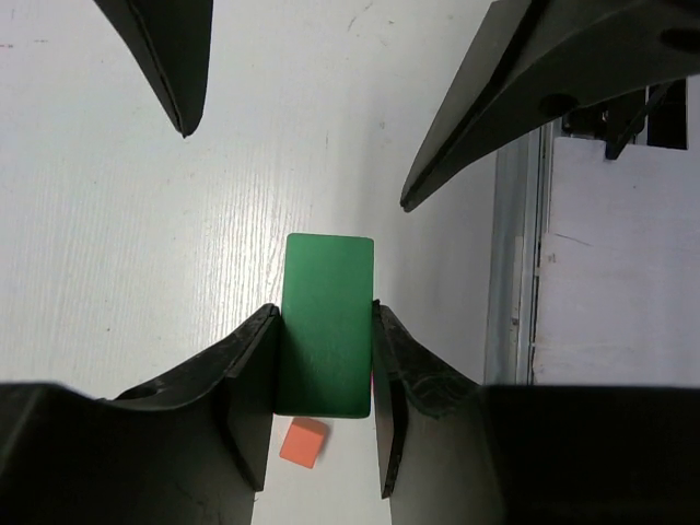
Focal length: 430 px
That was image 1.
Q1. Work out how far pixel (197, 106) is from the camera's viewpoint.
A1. Looks like 15.2 cm.

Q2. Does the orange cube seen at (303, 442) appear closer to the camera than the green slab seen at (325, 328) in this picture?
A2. no

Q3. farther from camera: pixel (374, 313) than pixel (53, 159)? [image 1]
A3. no

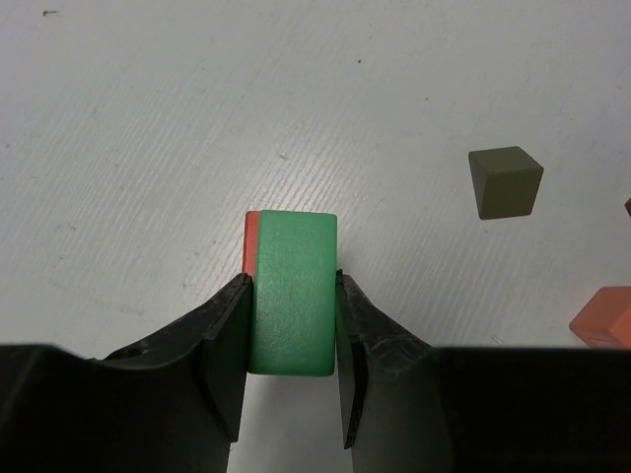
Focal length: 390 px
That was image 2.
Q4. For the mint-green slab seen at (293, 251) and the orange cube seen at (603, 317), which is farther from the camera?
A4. I'd go with the orange cube.

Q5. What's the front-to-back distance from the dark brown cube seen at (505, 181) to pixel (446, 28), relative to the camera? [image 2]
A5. Around 3.3 cm deeper.

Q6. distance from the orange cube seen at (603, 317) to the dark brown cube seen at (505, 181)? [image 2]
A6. Roughly 8.0 cm.

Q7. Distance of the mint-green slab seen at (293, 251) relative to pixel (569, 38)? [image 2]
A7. It's about 22.1 cm.

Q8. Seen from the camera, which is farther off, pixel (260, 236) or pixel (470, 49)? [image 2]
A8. Pixel (470, 49) lies farther out.

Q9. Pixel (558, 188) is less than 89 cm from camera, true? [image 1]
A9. yes

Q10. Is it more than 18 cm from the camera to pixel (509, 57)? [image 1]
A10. no

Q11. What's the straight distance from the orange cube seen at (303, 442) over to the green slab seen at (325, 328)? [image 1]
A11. Close to 24.8 cm.

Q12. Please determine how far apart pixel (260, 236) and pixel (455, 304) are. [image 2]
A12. Around 12.1 cm, point to point.

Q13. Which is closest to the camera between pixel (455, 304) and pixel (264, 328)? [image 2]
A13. Pixel (264, 328) is nearer the lens.

